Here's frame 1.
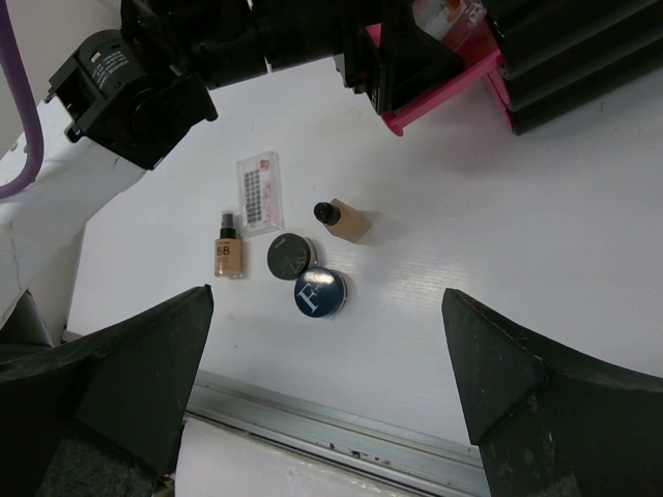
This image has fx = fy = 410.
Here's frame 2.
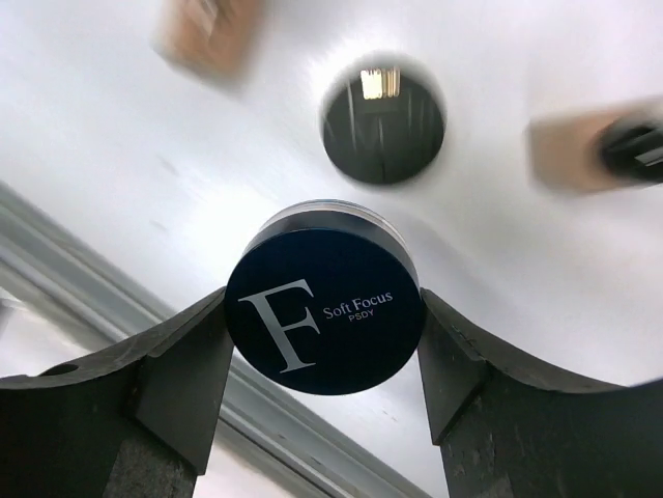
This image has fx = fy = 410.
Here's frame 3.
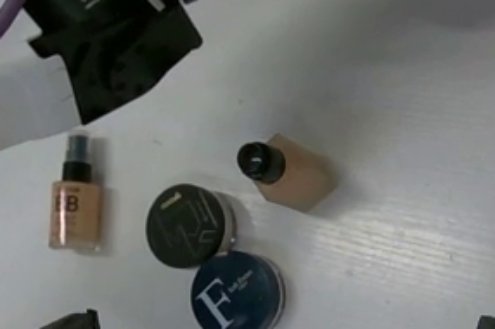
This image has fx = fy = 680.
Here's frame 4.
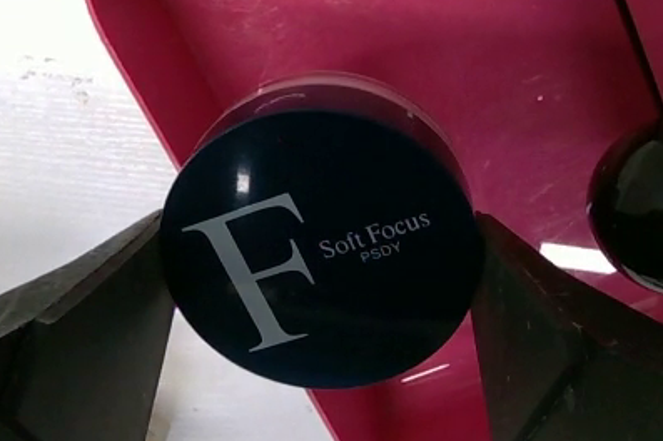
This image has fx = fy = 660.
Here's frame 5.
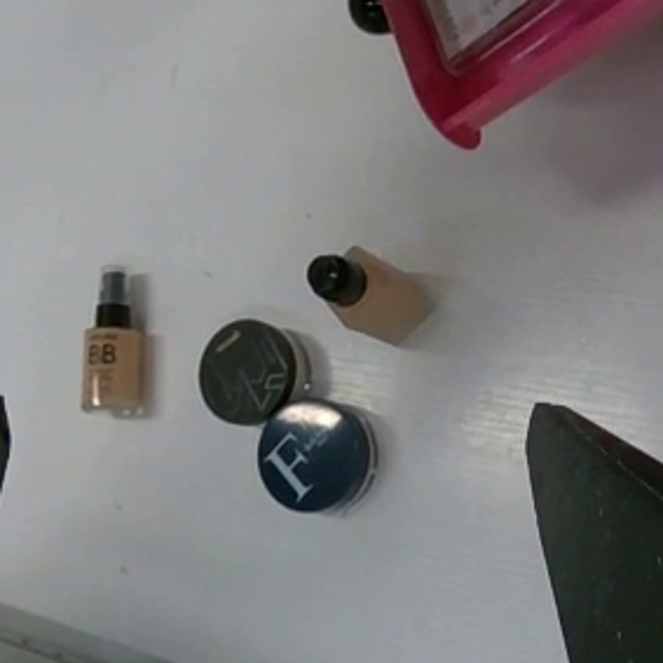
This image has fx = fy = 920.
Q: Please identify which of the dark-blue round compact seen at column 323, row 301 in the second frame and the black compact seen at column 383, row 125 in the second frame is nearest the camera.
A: dark-blue round compact
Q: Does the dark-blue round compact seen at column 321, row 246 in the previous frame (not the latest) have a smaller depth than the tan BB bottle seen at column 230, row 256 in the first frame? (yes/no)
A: yes
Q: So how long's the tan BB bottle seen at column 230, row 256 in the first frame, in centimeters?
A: 9.7
